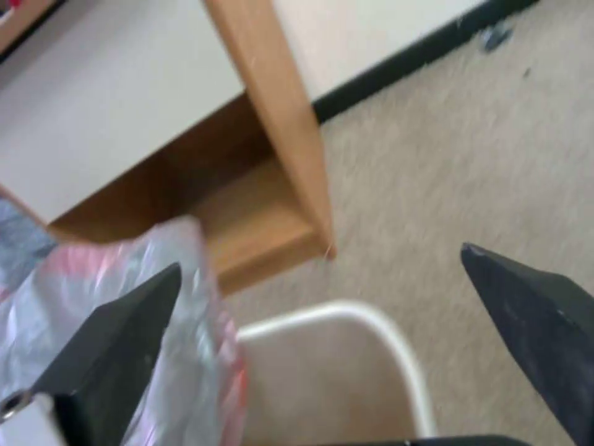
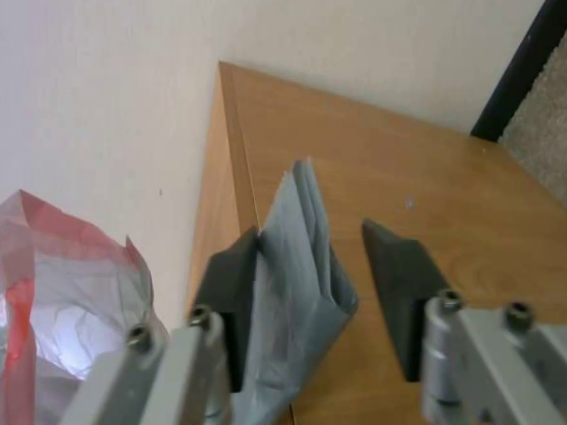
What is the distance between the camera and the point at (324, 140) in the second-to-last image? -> ~73.8 cm
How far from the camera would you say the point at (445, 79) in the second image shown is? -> ~41.4 cm
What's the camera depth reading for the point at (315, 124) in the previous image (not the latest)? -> ~72.3 cm
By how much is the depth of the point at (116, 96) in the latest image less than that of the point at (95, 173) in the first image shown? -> 10.2 cm
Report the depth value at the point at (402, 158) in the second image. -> ~33.8 cm
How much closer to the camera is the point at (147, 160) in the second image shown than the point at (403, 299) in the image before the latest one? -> 10.1 cm
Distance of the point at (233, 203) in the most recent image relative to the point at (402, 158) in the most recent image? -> ~20.7 cm
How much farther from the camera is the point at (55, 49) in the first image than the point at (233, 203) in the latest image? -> 10.8 cm
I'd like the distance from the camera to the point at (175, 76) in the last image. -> ~32.6 cm
